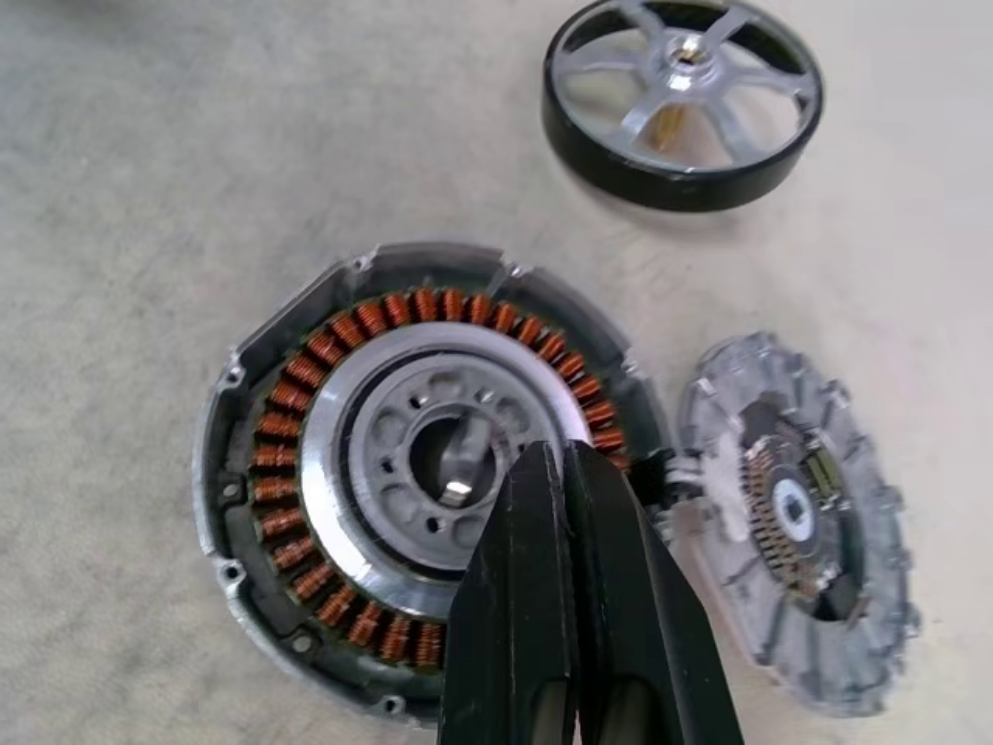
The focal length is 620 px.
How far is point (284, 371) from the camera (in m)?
0.115
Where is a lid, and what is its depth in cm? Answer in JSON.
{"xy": [801, 551], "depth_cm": 13.9}
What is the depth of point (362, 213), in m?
0.154
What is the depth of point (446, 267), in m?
0.130
